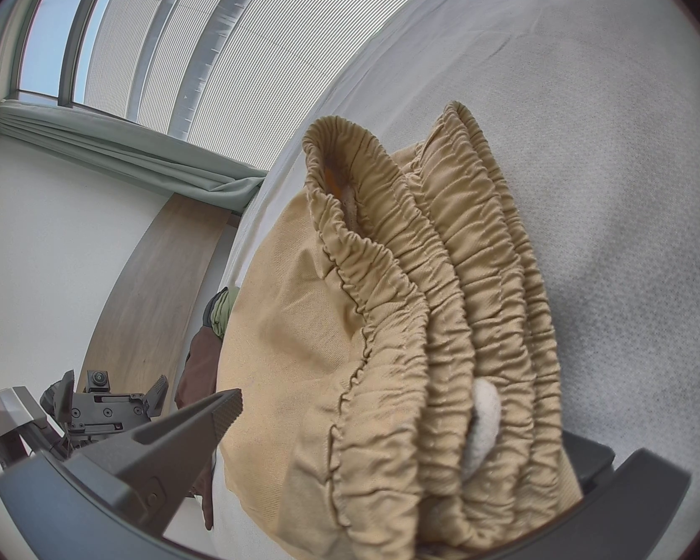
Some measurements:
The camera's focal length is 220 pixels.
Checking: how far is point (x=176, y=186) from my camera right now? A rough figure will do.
About 939 millimeters.
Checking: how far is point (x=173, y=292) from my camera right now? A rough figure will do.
About 815 millimeters.
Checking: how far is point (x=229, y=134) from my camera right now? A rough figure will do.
About 936 millimeters.
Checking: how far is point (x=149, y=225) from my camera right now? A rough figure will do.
About 886 millimeters.
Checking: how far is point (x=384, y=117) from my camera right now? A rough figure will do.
About 159 millimeters.
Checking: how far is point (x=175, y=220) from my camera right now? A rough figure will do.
About 972 millimeters.
